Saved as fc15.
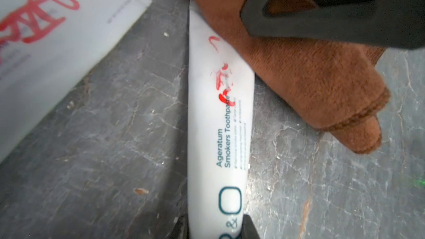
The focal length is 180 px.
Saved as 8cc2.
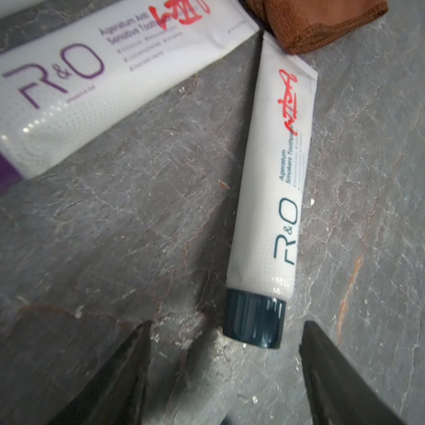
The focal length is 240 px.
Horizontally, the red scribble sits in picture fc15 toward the left.
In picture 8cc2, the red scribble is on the right.
